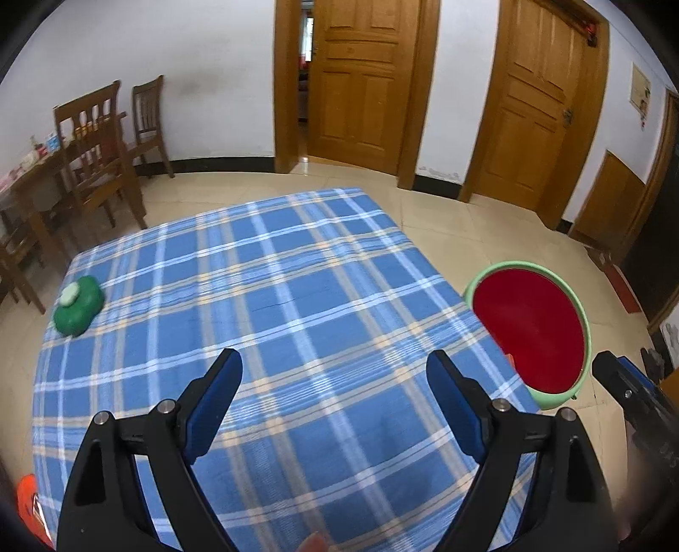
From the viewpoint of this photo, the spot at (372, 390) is 20.2cm away.
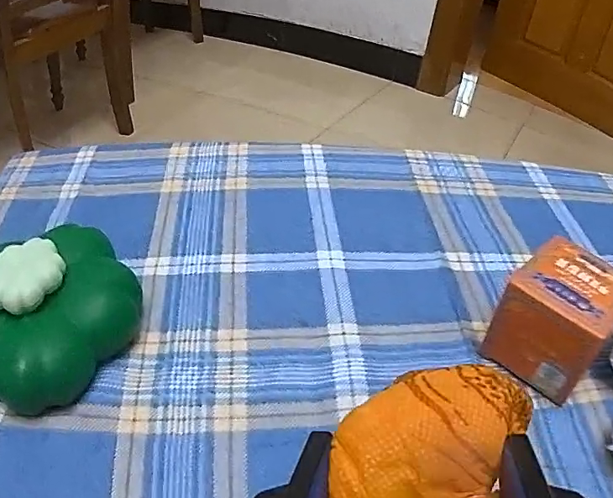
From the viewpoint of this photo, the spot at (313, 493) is 9.3cm away.
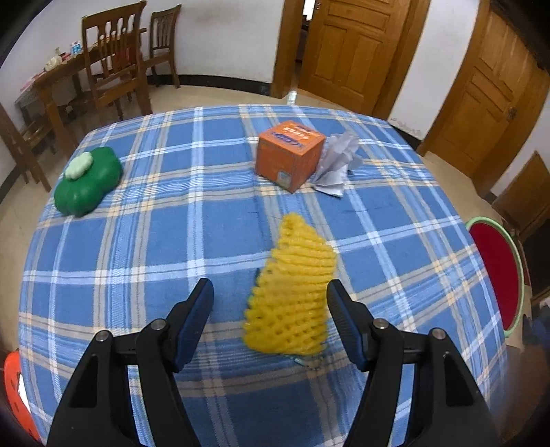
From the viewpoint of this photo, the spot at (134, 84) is 85.4cm away.
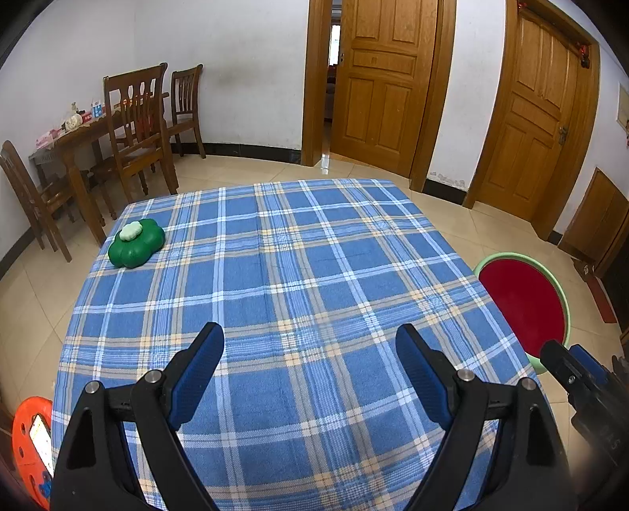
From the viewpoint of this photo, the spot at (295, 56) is 131.1cm away.
